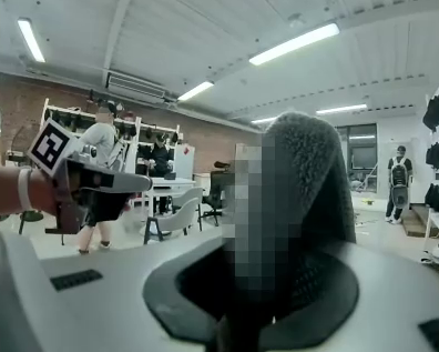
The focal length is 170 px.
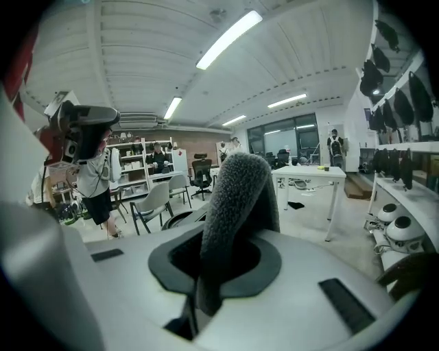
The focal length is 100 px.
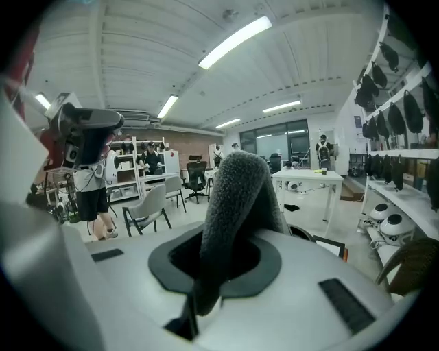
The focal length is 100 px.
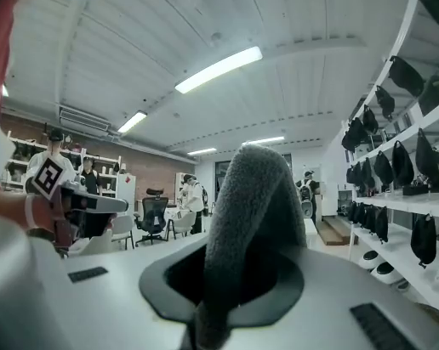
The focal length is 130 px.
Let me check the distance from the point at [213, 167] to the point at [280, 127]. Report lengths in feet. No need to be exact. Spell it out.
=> Eleven feet.
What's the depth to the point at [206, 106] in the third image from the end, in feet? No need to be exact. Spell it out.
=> Eleven feet.
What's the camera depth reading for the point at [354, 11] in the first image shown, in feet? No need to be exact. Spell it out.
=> Three feet.
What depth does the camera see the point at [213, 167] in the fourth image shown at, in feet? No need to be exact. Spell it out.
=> Nineteen feet.
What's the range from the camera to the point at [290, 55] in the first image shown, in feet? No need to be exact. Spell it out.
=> Seven feet.
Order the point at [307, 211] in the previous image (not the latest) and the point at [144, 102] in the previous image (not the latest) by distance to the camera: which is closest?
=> The point at [307, 211] in the previous image (not the latest).
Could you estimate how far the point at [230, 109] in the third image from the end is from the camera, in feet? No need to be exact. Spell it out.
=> Twelve feet.
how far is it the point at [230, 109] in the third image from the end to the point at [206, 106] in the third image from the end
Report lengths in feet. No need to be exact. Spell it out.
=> Three feet.
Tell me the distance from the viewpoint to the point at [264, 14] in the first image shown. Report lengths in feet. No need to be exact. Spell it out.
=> Four feet.
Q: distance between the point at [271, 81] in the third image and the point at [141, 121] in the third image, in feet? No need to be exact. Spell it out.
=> Thirteen feet.
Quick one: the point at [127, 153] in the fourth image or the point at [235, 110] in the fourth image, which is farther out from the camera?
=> The point at [127, 153] in the fourth image.
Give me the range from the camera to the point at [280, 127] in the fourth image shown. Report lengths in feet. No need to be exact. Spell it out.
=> Nine feet.
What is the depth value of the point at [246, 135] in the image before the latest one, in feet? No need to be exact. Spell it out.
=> Seventeen feet.
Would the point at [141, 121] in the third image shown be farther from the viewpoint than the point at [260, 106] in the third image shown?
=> No.
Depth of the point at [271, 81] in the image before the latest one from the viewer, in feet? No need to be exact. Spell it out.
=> Six feet.
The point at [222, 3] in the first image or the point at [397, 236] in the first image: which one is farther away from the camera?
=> The point at [397, 236] in the first image.
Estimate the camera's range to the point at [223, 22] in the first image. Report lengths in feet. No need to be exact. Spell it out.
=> Five feet.
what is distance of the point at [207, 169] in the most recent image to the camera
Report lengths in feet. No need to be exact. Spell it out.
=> Nineteen feet.
